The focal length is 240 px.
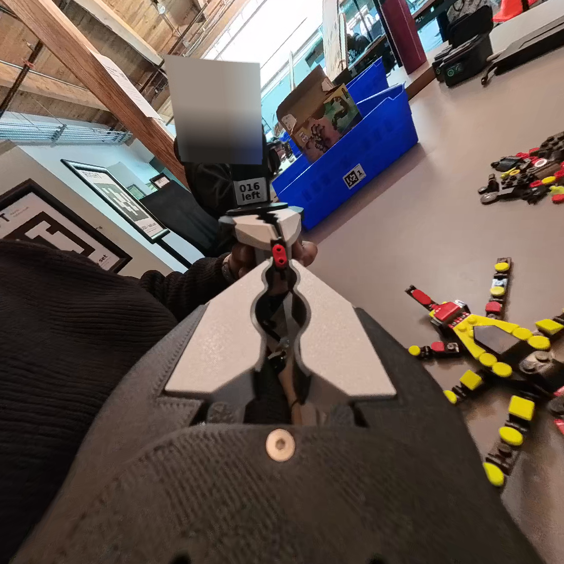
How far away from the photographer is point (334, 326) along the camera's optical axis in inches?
3.35

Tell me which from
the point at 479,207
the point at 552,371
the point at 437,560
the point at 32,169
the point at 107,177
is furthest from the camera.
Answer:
the point at 32,169

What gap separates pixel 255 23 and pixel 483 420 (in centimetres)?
729.3

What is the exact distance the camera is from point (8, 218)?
1.984 ft

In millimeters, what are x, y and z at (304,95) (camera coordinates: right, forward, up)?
(50, 530, 418)

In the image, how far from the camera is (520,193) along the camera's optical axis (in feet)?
0.730

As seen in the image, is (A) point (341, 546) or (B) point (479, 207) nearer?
(A) point (341, 546)

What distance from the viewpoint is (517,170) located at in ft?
0.797

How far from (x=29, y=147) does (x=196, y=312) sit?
192.48 inches

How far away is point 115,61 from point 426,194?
5893mm

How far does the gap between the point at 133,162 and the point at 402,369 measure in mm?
6269

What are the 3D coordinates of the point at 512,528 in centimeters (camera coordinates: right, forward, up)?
(4.2, 4.3, -4.5)

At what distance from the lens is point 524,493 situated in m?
0.113

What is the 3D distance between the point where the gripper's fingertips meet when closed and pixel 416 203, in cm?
27.1

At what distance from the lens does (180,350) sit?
75 mm

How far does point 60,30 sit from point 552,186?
233.6 centimetres

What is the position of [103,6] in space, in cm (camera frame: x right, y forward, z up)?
(-223.4, 296.2, 345.5)

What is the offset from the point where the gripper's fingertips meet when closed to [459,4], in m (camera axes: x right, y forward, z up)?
(1.642, 2.032, 2.547)

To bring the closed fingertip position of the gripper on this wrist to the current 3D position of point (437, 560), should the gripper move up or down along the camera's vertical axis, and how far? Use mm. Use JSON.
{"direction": "down", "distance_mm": 58}

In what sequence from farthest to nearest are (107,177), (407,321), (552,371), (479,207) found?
(107,177), (479,207), (407,321), (552,371)

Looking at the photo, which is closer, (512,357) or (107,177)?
(512,357)

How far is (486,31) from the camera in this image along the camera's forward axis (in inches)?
18.20

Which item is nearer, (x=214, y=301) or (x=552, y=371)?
(x=214, y=301)

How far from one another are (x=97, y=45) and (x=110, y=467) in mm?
5552

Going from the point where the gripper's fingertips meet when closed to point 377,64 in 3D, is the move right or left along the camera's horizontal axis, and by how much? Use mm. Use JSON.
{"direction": "right", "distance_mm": 273}

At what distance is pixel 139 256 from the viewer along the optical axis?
3.615 metres

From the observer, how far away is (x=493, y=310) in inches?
6.53
